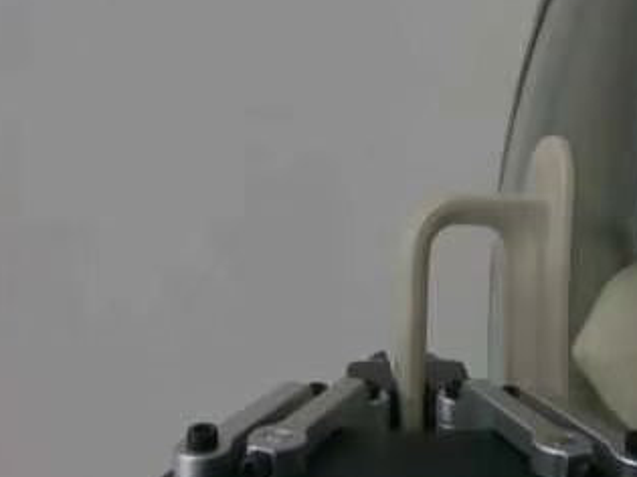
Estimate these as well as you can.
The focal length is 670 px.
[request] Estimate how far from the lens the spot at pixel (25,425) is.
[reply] 50 centimeters
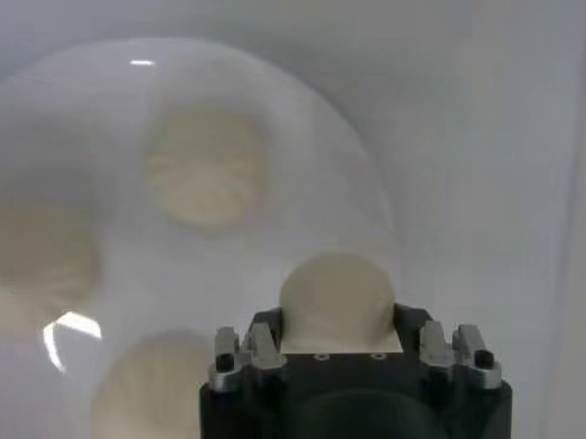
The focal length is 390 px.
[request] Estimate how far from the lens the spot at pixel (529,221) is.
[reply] 34 centimeters
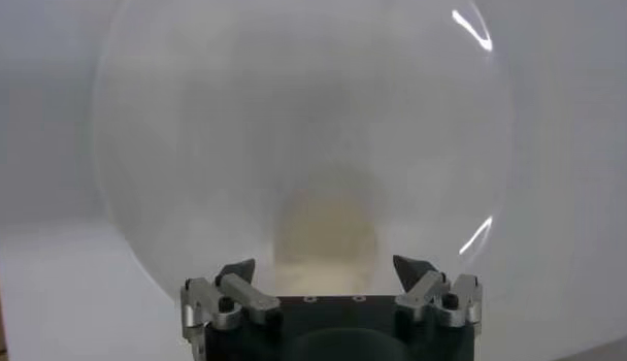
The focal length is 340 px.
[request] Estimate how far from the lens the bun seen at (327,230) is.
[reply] 26 centimeters
